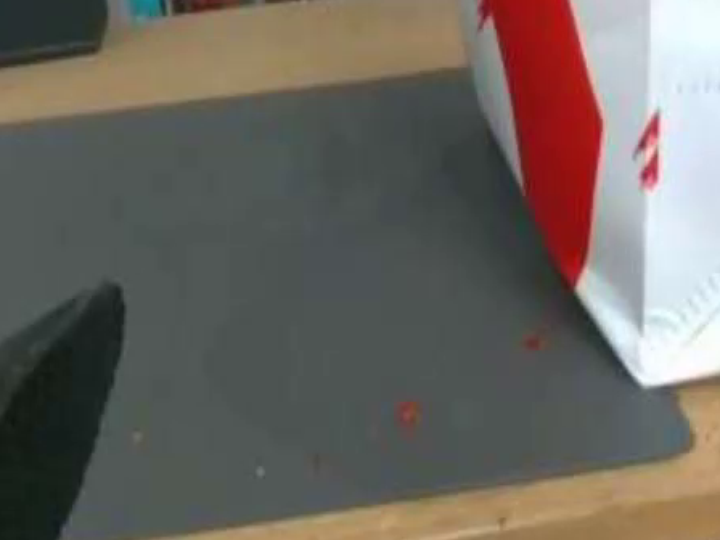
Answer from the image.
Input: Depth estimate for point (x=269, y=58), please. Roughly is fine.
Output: 0.72 m
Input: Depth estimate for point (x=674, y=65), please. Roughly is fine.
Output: 0.28 m
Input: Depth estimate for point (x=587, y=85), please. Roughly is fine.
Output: 0.31 m
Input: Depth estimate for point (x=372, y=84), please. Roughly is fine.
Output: 0.65 m
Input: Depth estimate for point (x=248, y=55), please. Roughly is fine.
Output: 0.73 m
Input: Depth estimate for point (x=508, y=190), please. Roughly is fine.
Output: 0.47 m
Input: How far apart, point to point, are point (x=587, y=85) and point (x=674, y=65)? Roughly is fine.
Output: 0.03 m
